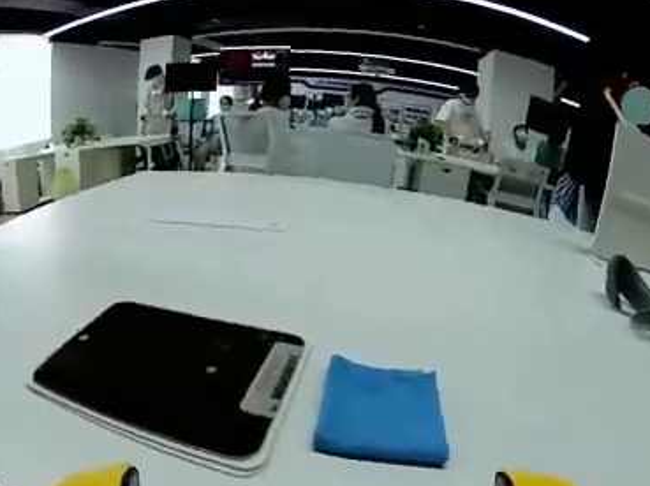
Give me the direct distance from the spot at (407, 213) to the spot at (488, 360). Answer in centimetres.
59.0 centimetres.
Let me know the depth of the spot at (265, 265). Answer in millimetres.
522 millimetres.
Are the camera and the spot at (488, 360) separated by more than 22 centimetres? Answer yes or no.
Yes.
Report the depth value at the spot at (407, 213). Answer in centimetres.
90.1 centimetres.
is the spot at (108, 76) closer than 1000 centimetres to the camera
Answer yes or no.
Yes.
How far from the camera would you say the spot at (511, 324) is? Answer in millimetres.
421 millimetres.
